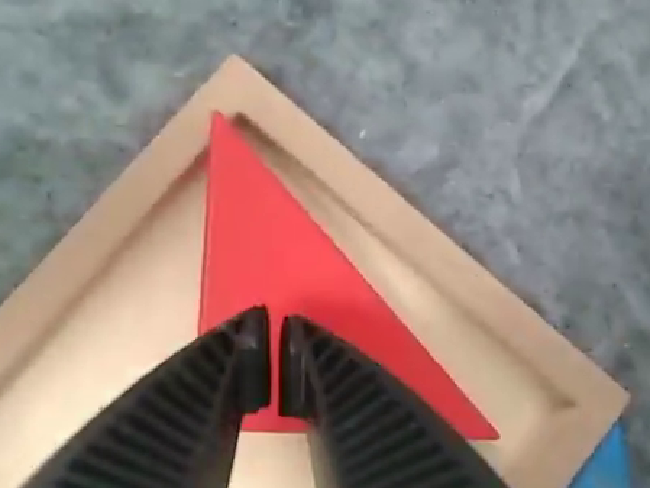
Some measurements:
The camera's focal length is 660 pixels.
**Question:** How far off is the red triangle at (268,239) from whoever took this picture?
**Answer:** 14.0 centimetres, roughly.

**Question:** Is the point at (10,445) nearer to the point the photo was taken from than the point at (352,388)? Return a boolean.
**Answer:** false

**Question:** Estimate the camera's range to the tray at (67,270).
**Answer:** I'd estimate 14.6 centimetres.

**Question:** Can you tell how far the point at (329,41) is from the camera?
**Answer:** Close to 16.4 centimetres.

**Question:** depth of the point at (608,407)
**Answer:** It's roughly 15.8 centimetres from the lens.

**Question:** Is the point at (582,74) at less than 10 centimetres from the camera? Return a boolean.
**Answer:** false

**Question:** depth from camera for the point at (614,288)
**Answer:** I'd estimate 16.9 centimetres.

